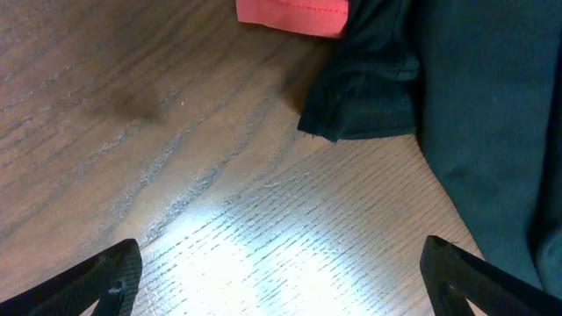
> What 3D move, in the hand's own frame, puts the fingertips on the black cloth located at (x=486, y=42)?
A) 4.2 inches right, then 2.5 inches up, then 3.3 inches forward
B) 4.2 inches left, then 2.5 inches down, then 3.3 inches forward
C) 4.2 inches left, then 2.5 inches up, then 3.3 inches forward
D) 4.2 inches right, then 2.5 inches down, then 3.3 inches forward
A) 4.2 inches right, then 2.5 inches up, then 3.3 inches forward
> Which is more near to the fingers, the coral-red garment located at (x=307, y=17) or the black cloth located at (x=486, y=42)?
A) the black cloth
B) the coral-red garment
B) the coral-red garment
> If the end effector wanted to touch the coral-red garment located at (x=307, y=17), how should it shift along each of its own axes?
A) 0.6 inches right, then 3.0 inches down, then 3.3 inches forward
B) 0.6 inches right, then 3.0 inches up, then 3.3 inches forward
B) 0.6 inches right, then 3.0 inches up, then 3.3 inches forward
